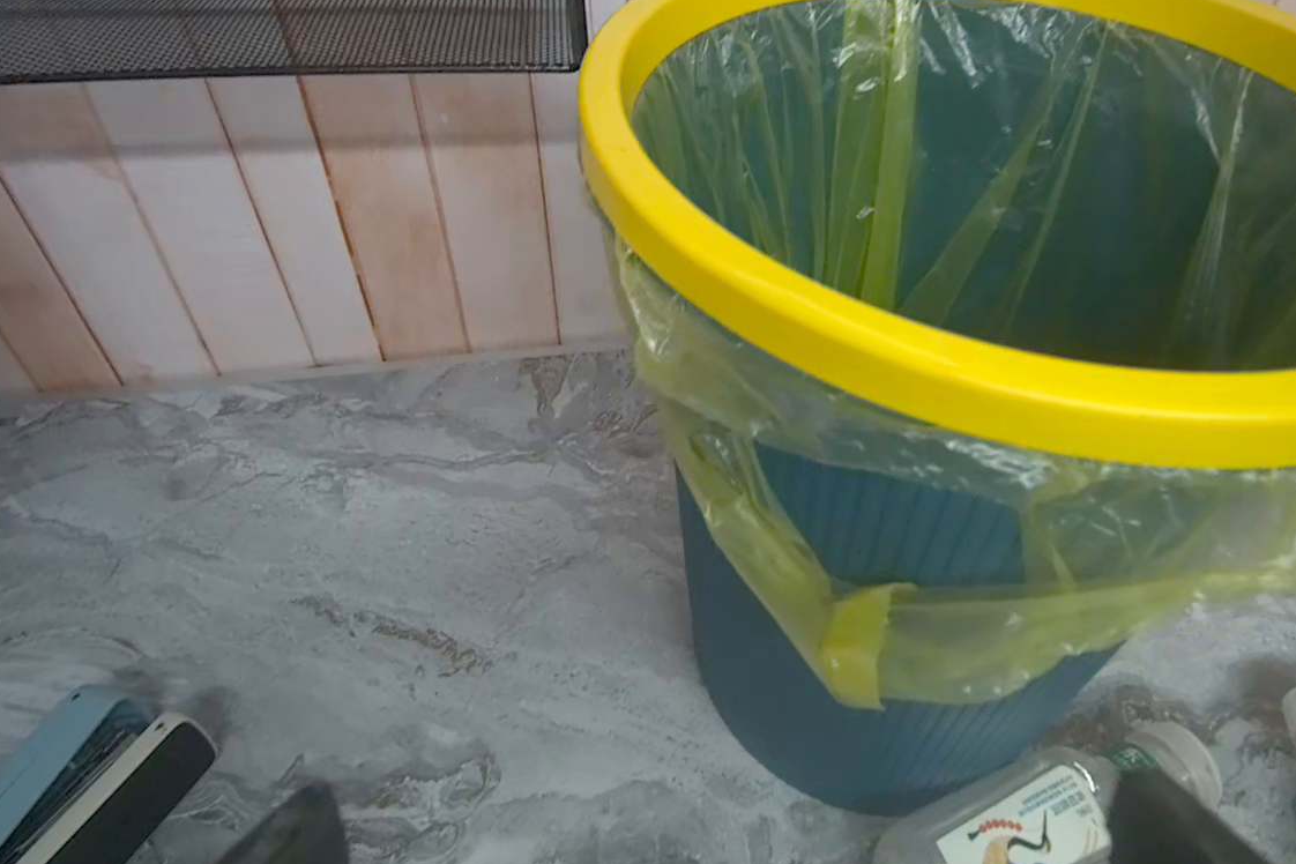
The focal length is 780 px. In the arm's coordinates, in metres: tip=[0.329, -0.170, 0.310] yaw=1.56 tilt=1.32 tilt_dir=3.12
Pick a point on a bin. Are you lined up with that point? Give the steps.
Bin: at (1085, 278)
Spot straight below the gripper: below the picture
Error right in the picture ≈ 0.175 m
Error up in the picture ≈ 0.263 m
Picture right, in the arm's axes = (cos(yaw), sin(yaw)) = (cos(1.56), sin(1.56)) = (0.011, 1.000)
Picture up, in the arm's axes = (-sin(yaw), cos(yaw)) = (-1.000, 0.011)
Move = error right * picture right + error up * picture up = 0.175 * (0.011, 1.000) + 0.263 * (-1.000, 0.011) = (-0.261, 0.178) m
Target = tip + move = (0.329, -0.170) + (-0.261, 0.178) = (0.068, 0.008) m
Distance to move = sqrt((-0.261)^2 + 0.178^2) = 0.316 m
Lined up (within 0.02 m)? 0.316 >= 0.02, so no
